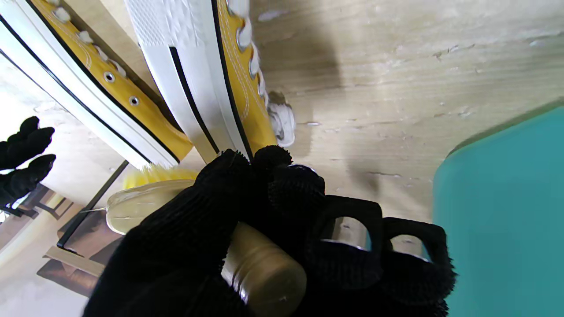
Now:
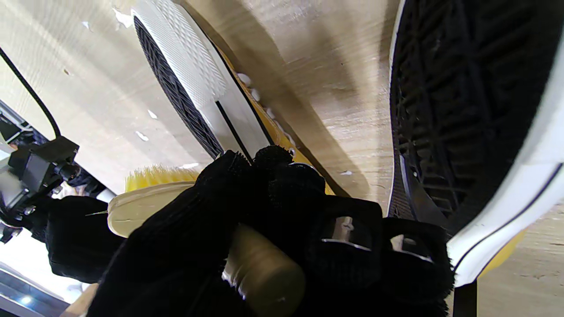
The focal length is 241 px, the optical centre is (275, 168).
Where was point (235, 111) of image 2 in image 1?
[22, 24]
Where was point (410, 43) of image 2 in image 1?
out of view
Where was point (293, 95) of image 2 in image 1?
[103, 17]
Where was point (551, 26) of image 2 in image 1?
moved
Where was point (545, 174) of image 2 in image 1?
[161, 50]
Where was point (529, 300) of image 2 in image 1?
hidden
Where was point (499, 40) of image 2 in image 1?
moved
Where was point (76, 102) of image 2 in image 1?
out of view
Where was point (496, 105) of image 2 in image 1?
moved
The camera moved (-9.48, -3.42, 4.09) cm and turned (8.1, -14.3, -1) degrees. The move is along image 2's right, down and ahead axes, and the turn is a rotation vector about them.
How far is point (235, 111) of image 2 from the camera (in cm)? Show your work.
Same point in image 1: (22, 24)
Lens distortion: too large to triangulate
Depth by eye ~ 16.5 cm
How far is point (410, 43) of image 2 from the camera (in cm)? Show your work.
Same point in image 1: out of view, so can't triangulate
Depth by eye ~ 10.4 cm
